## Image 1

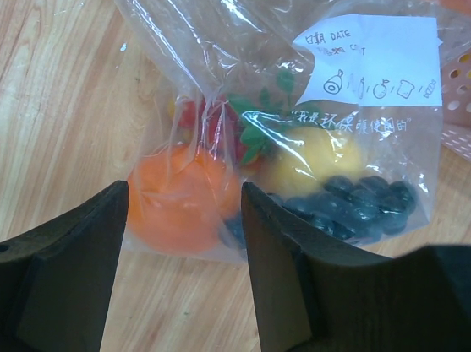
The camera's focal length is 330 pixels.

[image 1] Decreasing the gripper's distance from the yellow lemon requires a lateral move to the right.
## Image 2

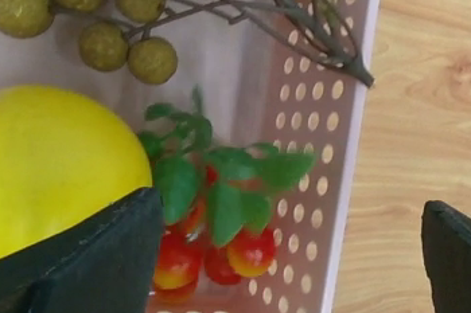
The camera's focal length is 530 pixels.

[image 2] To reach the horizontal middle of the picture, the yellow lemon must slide right.
